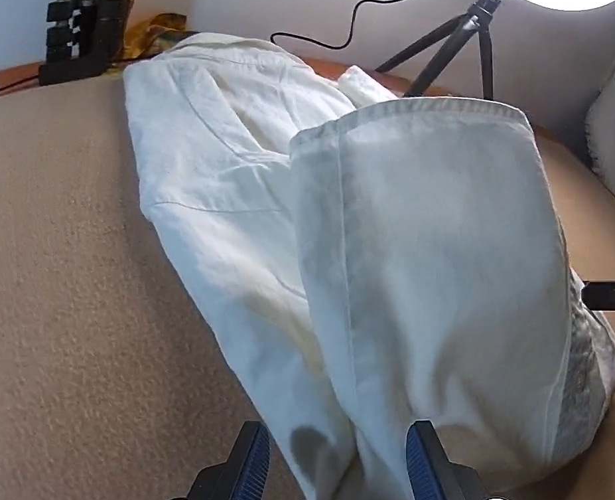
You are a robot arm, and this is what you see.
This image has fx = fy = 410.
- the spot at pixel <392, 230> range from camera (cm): 12.2
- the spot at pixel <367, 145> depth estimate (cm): 12.7
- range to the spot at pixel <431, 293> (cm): 11.7
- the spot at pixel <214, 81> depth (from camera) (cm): 33.3
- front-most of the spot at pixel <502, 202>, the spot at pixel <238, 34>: spot at pixel <502, 202>
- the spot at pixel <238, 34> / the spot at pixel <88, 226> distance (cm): 35.4
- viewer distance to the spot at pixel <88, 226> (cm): 19.9
